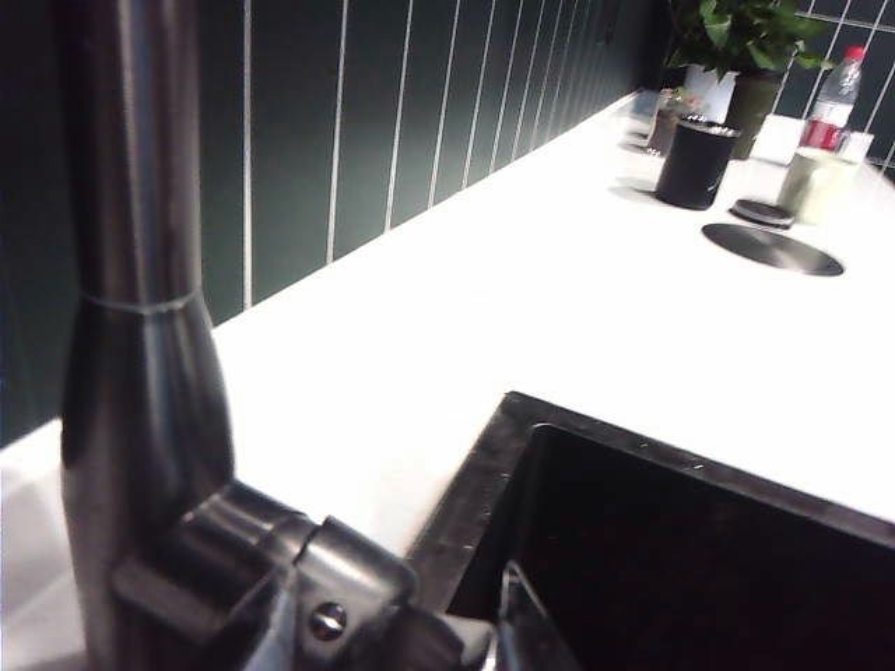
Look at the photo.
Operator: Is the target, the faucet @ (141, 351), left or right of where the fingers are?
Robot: left
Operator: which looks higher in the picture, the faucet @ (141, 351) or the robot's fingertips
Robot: the faucet @ (141, 351)
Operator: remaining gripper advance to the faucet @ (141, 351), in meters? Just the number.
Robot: 0.055
